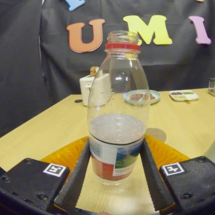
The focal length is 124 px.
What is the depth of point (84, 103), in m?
0.619
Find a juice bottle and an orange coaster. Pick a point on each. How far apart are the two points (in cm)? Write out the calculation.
Juice bottle: pixel (116, 115), depth: about 9.9 cm
Orange coaster: pixel (62, 156), depth: about 9.4 cm
Offset in the image plane: about 7.1 cm
Depth offset = 9.9 - 9.4 = 0.5 cm
Straight-line distance = sqrt(offset in the image plane^2 + depth offset^2) = sqrt(7.1^2 + 0.5^2) = 7.1 cm
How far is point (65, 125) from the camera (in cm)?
43.0
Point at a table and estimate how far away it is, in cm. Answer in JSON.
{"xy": [190, 118], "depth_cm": 36.5}
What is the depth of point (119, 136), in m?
0.098
